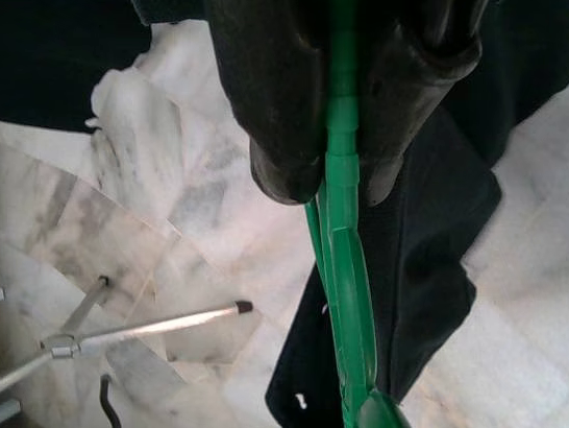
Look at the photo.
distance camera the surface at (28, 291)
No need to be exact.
around 123 centimetres
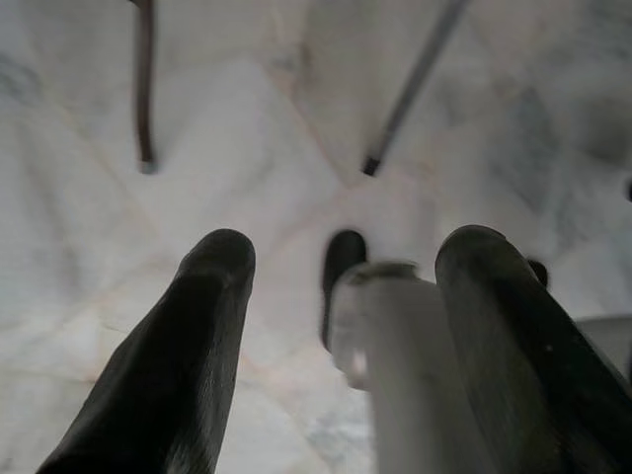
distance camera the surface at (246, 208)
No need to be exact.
around 60 centimetres
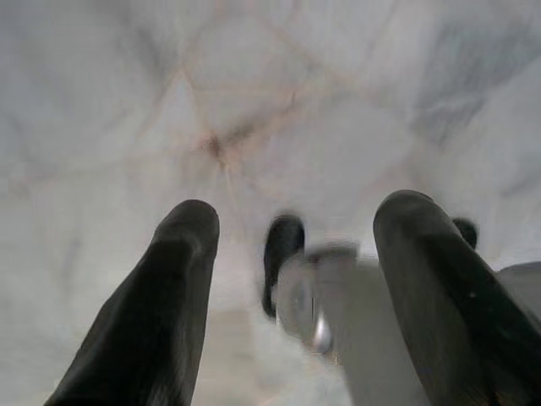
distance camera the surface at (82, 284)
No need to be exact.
around 60 centimetres
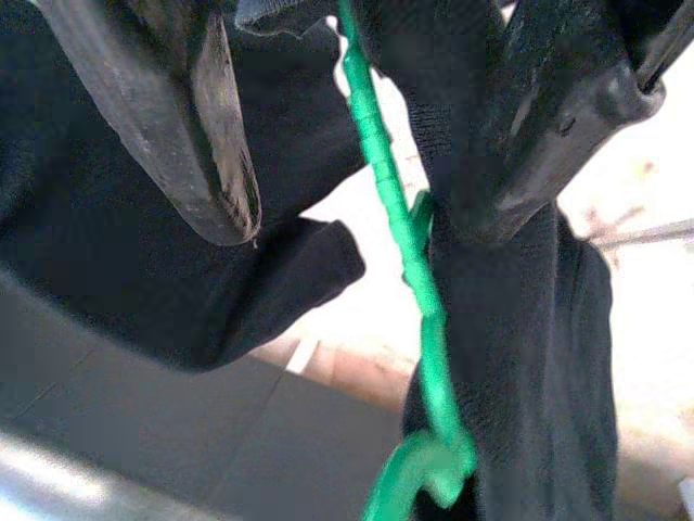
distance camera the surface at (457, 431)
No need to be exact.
around 9 centimetres
